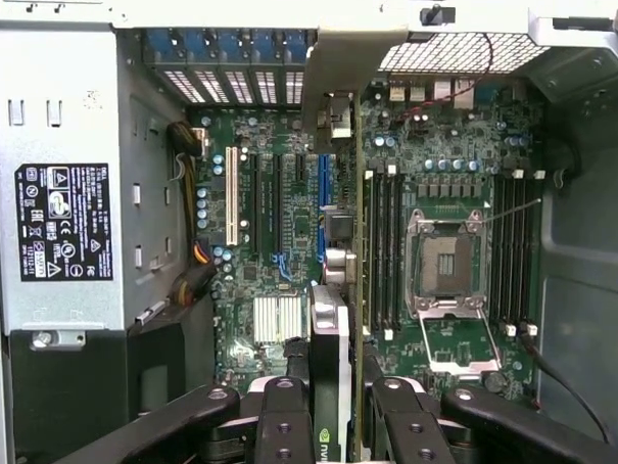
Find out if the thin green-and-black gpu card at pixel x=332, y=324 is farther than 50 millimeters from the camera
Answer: yes
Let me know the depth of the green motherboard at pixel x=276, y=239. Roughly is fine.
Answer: The depth is 367 millimeters.
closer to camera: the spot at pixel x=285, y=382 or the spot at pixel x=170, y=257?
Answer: The spot at pixel x=285, y=382 is nearer the lens.
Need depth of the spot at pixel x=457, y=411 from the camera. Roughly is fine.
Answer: 96 millimeters.
